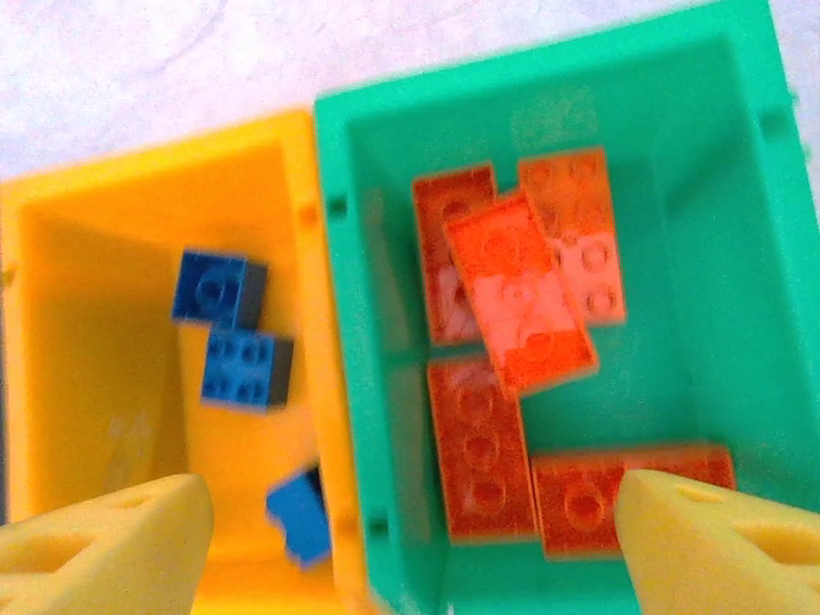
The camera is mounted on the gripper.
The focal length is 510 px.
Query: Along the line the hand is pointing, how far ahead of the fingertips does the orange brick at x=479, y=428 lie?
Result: Approximately 77mm
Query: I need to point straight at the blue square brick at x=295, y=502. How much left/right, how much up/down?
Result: Left by 43mm; down by 77mm
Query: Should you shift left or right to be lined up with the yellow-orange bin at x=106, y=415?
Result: Left
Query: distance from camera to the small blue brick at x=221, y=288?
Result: Approximately 218mm
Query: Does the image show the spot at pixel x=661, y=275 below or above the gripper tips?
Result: Above
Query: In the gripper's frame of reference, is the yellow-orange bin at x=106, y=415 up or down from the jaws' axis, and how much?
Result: Down by 51mm
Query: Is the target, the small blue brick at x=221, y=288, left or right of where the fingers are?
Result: Left
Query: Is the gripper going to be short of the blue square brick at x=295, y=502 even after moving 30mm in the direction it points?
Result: Yep
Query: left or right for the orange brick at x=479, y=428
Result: Right
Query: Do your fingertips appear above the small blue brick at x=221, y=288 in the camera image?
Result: Nope
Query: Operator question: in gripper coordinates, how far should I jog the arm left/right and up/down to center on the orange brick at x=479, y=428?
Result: Right by 26mm; down by 47mm
